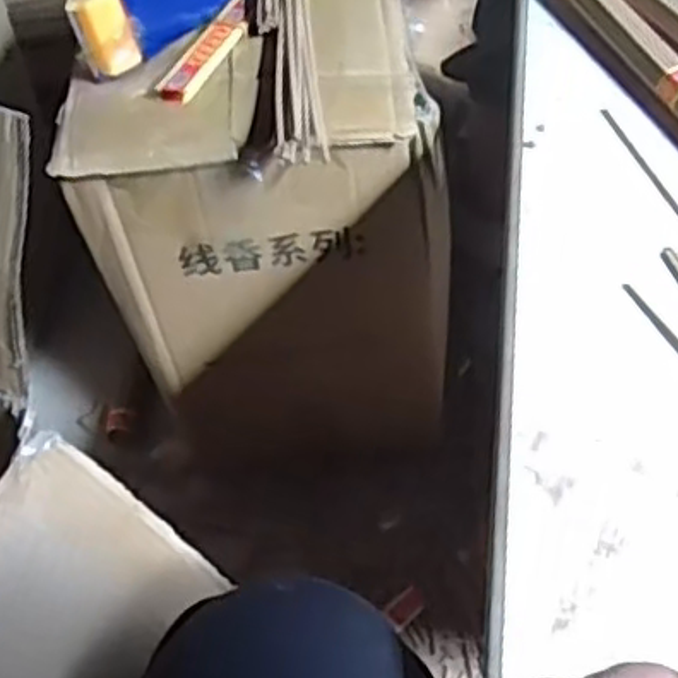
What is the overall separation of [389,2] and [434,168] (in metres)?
0.152

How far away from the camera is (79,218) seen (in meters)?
0.746

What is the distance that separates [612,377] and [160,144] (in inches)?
14.84

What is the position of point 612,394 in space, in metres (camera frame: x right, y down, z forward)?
(0.141, 0.029, 0.500)

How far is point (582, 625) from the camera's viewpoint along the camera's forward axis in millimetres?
422

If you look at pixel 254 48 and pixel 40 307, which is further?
pixel 40 307

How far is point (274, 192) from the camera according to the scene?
2.422 ft

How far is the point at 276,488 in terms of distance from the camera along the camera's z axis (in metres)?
0.935

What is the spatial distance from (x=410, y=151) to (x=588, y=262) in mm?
215

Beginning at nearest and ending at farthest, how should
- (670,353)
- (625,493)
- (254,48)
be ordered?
(625,493) → (670,353) → (254,48)

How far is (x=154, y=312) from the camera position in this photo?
81.4 cm

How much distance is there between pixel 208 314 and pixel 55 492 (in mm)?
311

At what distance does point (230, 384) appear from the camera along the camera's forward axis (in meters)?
0.932

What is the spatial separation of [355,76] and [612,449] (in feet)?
1.209

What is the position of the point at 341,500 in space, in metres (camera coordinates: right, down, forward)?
(0.003, 0.156, 0.936)

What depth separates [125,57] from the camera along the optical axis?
29.40 inches

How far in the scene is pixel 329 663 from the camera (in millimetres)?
452

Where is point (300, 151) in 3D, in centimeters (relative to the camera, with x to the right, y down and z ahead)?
(-2.5, -12.5, 67.0)

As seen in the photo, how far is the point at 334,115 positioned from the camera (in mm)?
704

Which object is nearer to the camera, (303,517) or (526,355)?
(526,355)

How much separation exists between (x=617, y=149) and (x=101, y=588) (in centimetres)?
40.1

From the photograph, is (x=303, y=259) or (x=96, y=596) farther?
(x=303, y=259)

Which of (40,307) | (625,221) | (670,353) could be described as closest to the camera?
(670,353)
